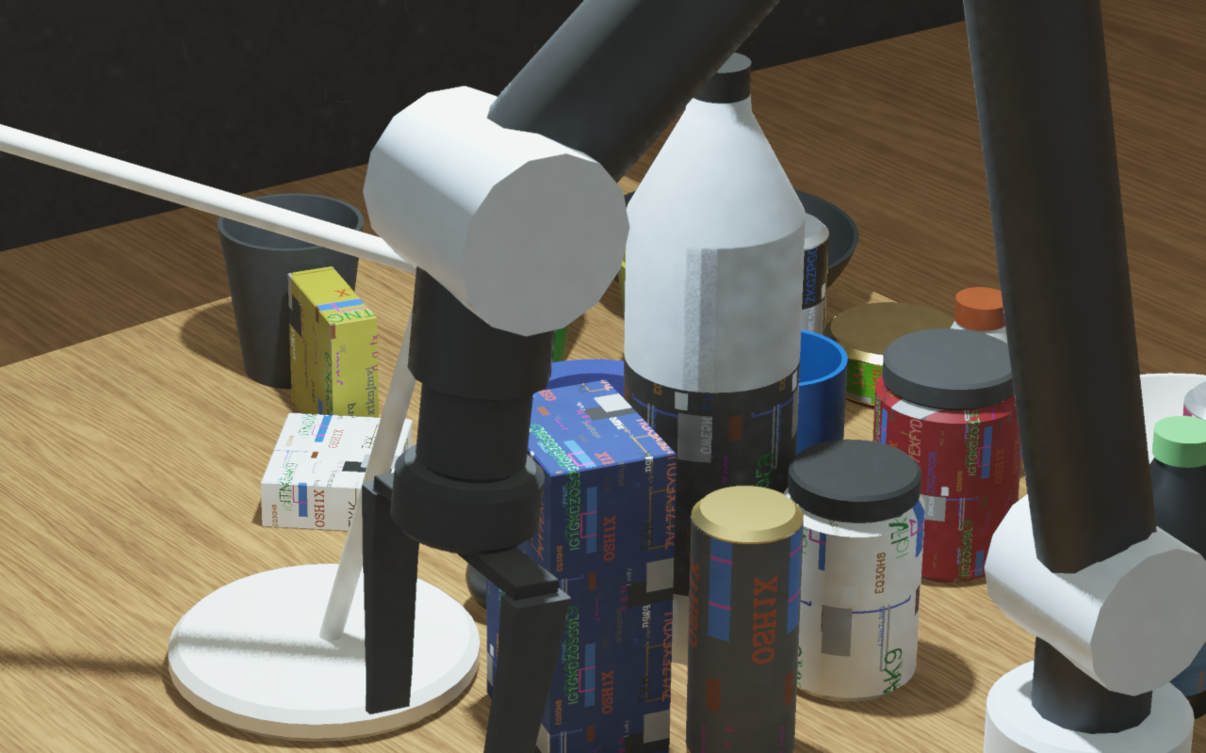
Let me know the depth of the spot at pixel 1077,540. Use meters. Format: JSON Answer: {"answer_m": 1.58}
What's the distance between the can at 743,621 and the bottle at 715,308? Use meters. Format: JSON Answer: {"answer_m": 0.16}
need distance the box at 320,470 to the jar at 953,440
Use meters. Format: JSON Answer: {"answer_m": 0.35}
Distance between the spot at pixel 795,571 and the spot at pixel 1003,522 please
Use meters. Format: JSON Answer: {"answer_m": 0.10}
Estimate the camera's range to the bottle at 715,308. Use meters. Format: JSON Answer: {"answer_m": 1.67}
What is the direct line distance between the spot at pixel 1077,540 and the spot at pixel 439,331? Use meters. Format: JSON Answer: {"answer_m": 0.37}
